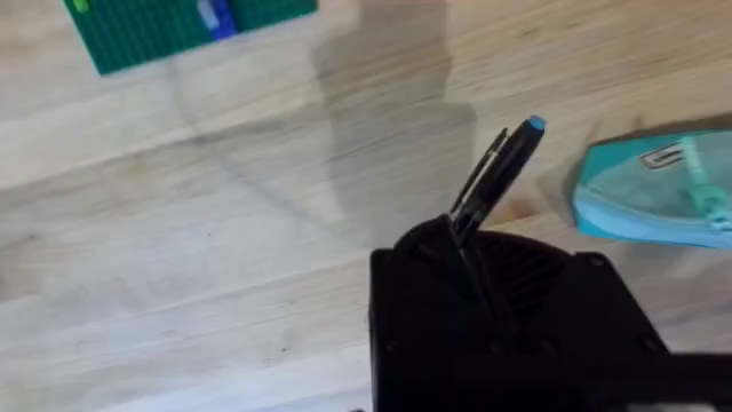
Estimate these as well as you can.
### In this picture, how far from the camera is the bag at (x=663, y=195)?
0.286 m

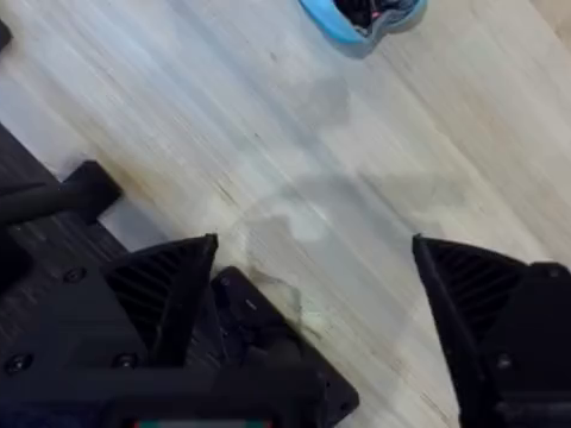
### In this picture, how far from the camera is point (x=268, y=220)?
0.437 m

